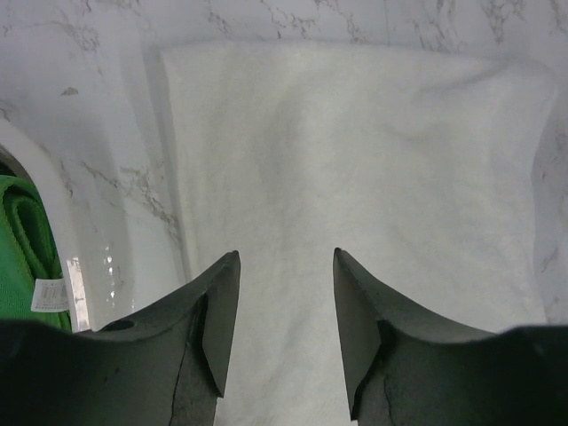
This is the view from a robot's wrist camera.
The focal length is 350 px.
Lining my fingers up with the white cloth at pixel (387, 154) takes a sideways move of 10.2 cm right.
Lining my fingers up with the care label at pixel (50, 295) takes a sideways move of 14.0 cm left.
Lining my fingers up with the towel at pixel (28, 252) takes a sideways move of 15.0 cm left.
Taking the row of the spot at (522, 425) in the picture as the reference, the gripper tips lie above it.
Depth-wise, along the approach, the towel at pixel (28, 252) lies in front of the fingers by 3.0 cm.
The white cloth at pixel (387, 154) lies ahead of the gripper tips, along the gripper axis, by 19.0 cm.
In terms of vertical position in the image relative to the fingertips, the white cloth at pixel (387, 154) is further up.
